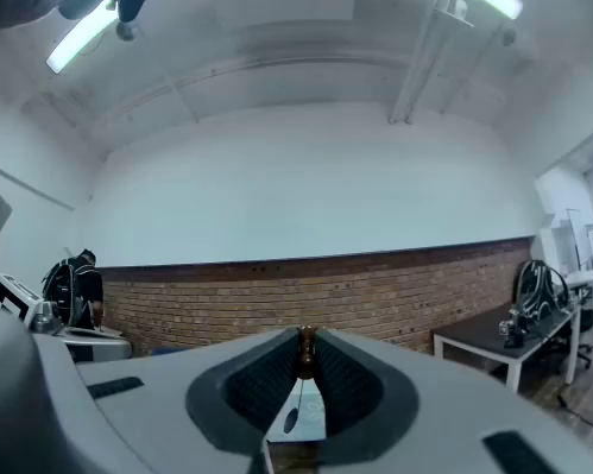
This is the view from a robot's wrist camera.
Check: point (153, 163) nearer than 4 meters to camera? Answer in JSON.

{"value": true}

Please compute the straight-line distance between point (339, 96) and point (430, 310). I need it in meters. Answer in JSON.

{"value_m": 2.21}

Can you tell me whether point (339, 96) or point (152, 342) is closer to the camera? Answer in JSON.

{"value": "point (152, 342)"}

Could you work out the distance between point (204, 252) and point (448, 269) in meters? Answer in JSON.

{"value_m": 2.02}

